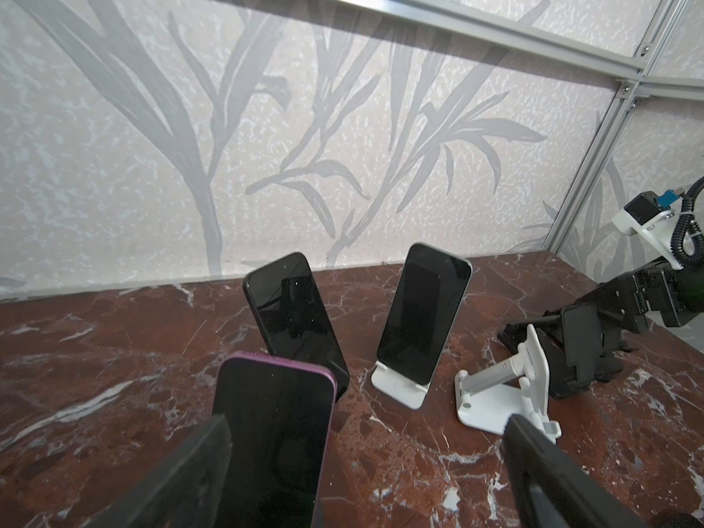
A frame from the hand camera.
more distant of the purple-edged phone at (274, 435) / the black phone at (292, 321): the black phone
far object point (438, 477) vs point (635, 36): point (635, 36)
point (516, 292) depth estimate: 568mm
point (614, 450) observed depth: 329mm
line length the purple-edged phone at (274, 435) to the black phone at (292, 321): 111mm
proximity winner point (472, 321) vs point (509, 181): point (472, 321)
